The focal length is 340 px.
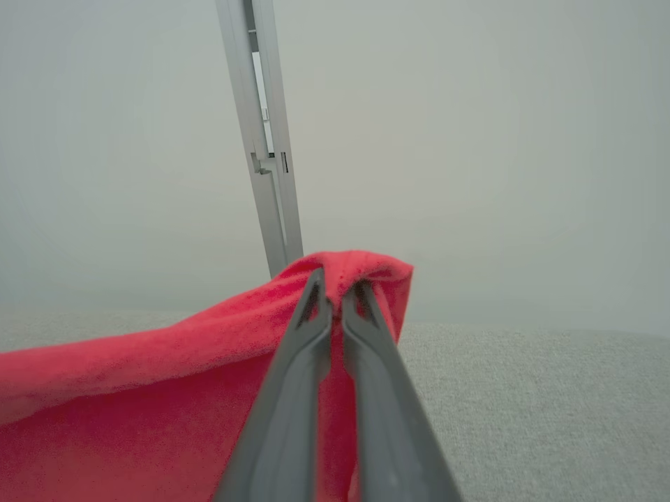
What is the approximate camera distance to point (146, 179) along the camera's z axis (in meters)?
0.64

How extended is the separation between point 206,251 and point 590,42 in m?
0.70

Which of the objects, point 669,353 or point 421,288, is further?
point 421,288

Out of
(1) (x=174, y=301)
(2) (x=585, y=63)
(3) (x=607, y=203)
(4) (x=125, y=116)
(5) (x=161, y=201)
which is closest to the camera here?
(2) (x=585, y=63)

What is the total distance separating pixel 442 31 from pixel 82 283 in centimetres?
90.3

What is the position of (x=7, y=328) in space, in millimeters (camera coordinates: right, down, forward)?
(-410, 97, 407)

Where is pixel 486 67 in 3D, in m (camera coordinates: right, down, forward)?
(0.208, -0.252, 0.473)

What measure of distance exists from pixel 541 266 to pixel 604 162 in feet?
0.61

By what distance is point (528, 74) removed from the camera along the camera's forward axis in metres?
0.47

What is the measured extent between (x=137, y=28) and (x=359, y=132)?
1.265 feet

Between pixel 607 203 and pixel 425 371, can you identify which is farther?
pixel 607 203

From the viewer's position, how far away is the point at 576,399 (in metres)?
0.28

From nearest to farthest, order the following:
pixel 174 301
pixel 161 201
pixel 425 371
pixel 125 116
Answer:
pixel 425 371 → pixel 125 116 → pixel 161 201 → pixel 174 301

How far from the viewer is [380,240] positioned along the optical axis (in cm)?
62.0

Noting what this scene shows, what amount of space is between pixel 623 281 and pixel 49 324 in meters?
0.86

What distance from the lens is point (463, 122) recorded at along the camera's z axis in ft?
1.67

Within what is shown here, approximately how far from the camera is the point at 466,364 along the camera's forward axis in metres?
0.32

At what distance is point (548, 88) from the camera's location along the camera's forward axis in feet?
1.55

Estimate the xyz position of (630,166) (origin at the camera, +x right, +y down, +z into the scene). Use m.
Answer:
(0.433, -0.124, 0.502)

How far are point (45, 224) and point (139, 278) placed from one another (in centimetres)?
23.9

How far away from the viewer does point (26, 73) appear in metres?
0.58

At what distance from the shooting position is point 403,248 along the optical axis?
2.031 feet

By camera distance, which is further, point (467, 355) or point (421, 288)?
point (421, 288)
